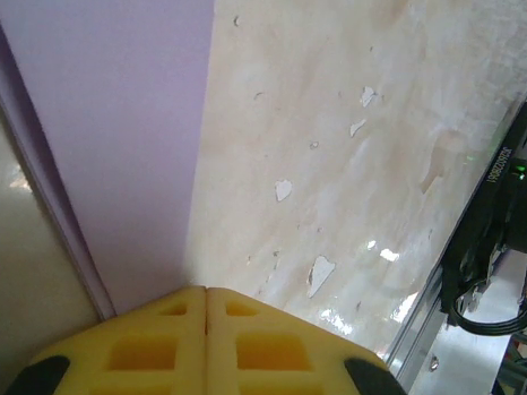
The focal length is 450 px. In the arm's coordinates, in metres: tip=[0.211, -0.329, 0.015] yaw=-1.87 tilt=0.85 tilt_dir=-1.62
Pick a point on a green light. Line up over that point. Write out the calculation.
Green light: pixel (520, 169)
Going straight down, the gripper lands at: (197, 306)
Error right in the picture ≈ 0.309 m
Error up in the picture ≈ -0.038 m (measured parallel to the ground, though from here the point appears above the landing spot)
Picture right, in the arm's axes = (cos(yaw), sin(yaw)) = (cos(-1.87), sin(-1.87)) = (-0.295, -0.956)
Picture up, in the arm's axes = (-sin(yaw), cos(yaw)) = (0.956, -0.295)
Move = error right × picture right + error up × picture up = 0.309 × (-0.295, -0.956) + (-0.038) × (0.956, -0.295) = (-0.127, -0.284) m
Goal = tip + move = (0.211, -0.329) + (-0.127, -0.284) = (0.084, -0.613) m
Length of the move = √((-0.127)² + (-0.284)²) = 0.311 m
Lined up to begin with (within 0.02 m)? 0.311 ≥ 0.02, so no
